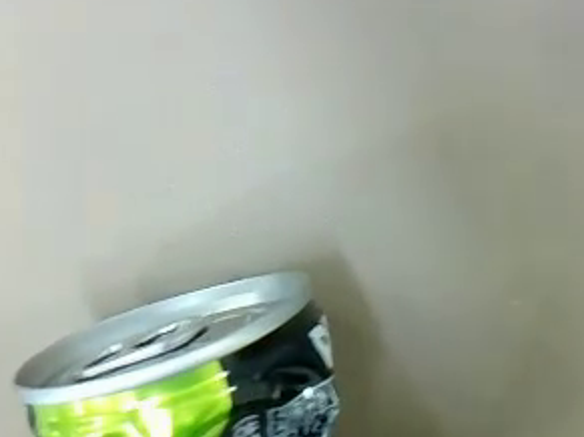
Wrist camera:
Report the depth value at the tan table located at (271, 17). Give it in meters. roughly 0.135 meters
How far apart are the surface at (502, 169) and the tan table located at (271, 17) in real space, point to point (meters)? roughly 0.053 meters
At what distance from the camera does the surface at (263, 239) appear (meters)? roughly 0.141 meters
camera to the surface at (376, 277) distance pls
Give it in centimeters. roughly 14.0 centimeters
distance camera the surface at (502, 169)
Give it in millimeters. roughly 135 millimeters
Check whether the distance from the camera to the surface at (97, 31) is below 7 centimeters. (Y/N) N
